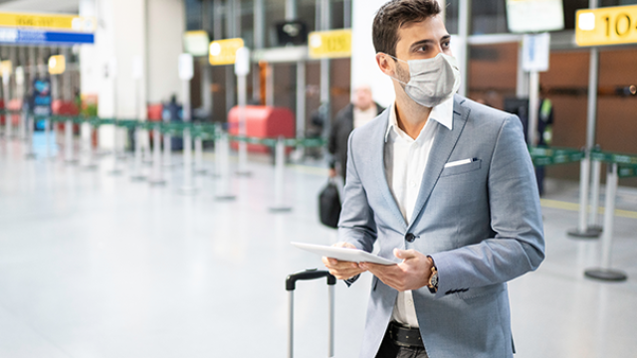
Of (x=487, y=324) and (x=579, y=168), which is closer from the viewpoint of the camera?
(x=487, y=324)

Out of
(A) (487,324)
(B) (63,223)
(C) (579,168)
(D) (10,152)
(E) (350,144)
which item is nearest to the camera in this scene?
(A) (487,324)

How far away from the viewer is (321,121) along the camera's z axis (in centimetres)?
1369

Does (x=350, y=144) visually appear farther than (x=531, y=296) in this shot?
No

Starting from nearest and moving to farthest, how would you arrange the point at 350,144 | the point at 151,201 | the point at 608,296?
the point at 350,144
the point at 608,296
the point at 151,201

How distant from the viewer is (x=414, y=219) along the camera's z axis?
1523 millimetres

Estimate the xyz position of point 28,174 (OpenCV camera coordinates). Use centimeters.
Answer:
(-547, -8, 1154)

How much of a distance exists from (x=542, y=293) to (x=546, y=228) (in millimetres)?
2573

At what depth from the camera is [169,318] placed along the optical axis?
162 inches

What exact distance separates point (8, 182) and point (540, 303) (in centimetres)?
922

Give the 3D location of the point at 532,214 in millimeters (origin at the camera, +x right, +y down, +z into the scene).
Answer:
(498, 82, 1423)

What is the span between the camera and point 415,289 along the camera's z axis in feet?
5.00

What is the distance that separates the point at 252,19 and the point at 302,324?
13936 millimetres

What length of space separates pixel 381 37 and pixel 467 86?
10.5 m

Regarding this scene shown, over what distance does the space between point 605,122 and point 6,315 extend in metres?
9.19

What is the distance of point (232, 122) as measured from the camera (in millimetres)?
15031

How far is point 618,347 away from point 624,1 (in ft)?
25.3

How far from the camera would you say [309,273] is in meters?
2.25

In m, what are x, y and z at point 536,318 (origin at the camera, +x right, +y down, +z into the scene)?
(1.48, 0.94, 4.14)

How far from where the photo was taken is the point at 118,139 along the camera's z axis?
1641cm

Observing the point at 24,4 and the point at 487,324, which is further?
the point at 24,4

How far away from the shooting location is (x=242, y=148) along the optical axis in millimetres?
11672

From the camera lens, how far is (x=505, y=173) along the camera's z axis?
143 cm
